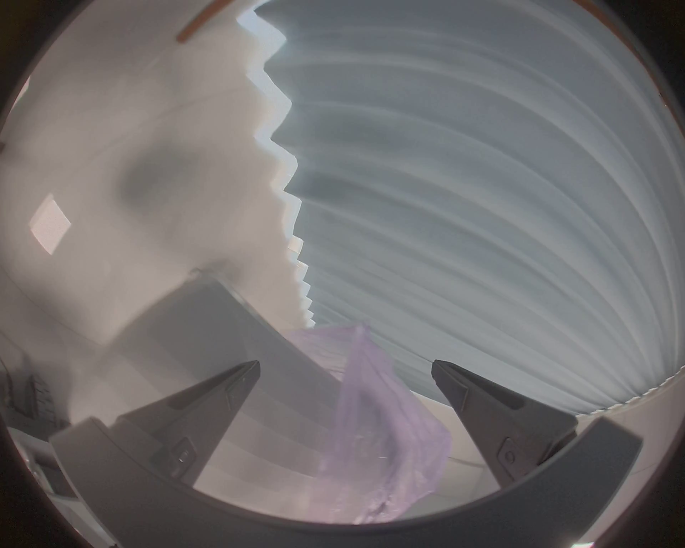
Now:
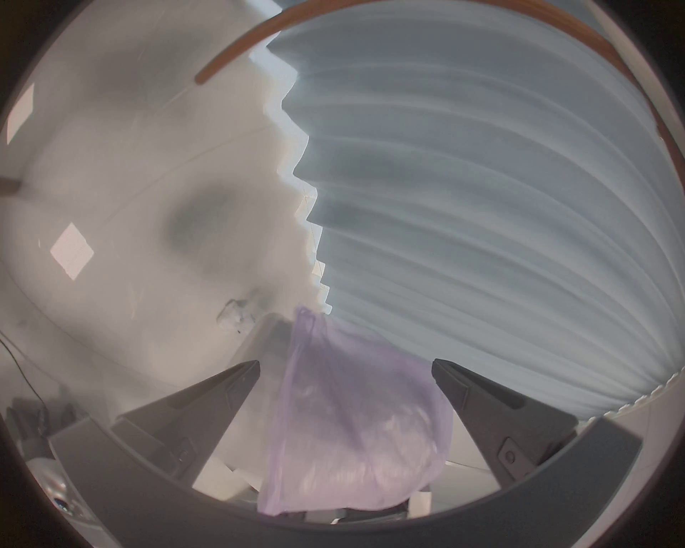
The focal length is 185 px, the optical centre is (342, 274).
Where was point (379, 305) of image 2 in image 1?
[356, 286]
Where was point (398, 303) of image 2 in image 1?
[376, 285]
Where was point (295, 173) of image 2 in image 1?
[273, 138]
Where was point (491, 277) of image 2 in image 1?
[476, 261]
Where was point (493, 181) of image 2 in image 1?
[485, 155]
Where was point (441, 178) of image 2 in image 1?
[428, 147]
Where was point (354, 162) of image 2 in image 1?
[336, 126]
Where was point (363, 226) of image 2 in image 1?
[342, 198]
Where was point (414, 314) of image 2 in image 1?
[392, 298]
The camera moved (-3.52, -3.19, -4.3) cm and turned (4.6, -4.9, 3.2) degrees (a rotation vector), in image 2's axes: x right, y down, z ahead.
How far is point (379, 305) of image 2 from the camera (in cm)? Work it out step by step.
Same point in image 1: (356, 286)
Lens distortion: small
Corrected for the turn = (356, 286) rotated by (-4.6, 4.9, -3.2) degrees = (373, 300)
Disparity in x = 373 - 379 = -6 px, too small to triangulate
Depth: about 92.0 cm
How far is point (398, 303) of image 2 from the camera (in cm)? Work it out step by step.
Same point in image 1: (376, 285)
Lens distortion: small
Corrected for the turn = (376, 285) rotated by (-4.6, 4.9, -3.2) degrees = (394, 298)
Disparity in y = 298 - 303 = -5 px, too small to triangulate
Depth: about 83.0 cm
